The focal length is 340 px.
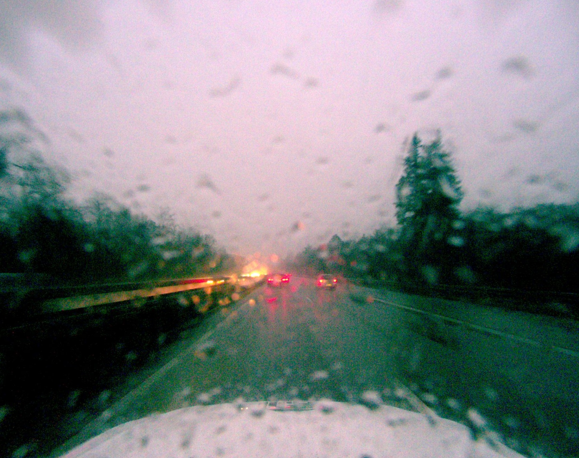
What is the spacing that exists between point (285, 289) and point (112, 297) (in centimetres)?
1935

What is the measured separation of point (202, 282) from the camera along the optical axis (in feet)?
59.1

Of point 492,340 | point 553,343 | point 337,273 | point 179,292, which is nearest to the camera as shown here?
point 553,343

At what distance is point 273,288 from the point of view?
27.1m

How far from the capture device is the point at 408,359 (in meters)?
5.74

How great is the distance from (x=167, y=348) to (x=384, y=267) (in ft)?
94.9

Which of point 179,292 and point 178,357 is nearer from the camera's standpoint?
point 178,357

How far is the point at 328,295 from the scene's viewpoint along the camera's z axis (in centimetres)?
2920

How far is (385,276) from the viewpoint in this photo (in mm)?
33233

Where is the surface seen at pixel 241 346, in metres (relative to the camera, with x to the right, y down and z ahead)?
(-1.03, 2.45, 6.97)

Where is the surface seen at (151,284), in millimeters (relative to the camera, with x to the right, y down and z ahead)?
(-4198, 1645, 10082)

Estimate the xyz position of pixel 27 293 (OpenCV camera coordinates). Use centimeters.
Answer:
(-414, 100, 519)

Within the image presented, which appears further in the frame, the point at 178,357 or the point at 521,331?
the point at 521,331

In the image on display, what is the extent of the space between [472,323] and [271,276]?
61.8ft

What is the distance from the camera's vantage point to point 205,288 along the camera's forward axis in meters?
17.8

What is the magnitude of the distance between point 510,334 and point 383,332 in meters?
2.93

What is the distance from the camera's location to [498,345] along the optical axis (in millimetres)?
6817

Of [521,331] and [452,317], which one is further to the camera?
[452,317]

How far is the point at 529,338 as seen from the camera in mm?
7440

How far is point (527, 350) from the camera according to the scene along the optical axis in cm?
634

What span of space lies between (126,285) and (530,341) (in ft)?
31.0

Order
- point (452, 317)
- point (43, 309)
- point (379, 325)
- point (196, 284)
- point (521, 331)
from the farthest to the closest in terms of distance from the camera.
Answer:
point (196, 284), point (452, 317), point (379, 325), point (521, 331), point (43, 309)

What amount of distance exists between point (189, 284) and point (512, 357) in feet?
42.0
